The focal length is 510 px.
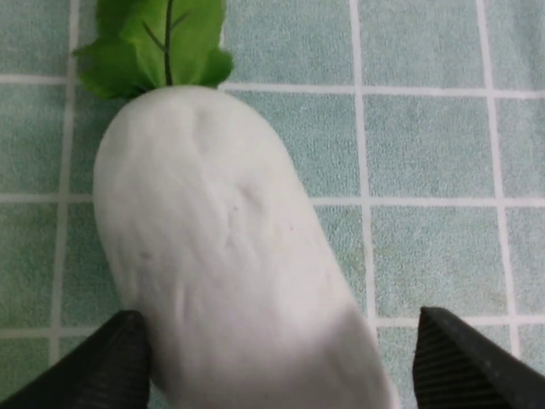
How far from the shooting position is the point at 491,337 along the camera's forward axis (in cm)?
16.6

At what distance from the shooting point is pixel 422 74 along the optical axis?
18.3 centimetres

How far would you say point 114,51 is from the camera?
14.8cm

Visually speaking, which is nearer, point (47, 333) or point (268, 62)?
point (47, 333)

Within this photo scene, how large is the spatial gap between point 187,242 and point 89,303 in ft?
0.184

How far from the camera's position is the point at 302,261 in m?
0.117

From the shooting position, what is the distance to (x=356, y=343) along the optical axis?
0.378ft

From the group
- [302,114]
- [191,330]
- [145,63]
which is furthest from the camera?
[302,114]

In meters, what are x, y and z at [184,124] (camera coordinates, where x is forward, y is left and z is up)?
(0.123, 0.021, 0.019)

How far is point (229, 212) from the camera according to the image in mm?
114

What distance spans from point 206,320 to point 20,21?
0.123 m

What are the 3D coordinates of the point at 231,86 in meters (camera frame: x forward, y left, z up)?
(0.172, 0.014, 0.039)

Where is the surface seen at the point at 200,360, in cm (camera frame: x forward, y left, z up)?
(10.5, 1.5, -3.2)

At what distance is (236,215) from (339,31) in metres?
0.098

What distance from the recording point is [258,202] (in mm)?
117

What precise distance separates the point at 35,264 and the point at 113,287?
2.3 cm

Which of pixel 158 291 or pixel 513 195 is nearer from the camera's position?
pixel 158 291

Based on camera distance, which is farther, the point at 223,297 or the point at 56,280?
the point at 56,280

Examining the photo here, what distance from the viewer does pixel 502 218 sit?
175 mm

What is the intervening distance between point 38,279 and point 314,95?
0.105 meters

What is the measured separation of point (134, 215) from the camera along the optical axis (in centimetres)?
11.4

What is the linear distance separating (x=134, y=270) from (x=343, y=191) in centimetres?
8.1

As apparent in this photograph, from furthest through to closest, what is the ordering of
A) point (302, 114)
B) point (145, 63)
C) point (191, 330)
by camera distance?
point (302, 114) > point (145, 63) > point (191, 330)
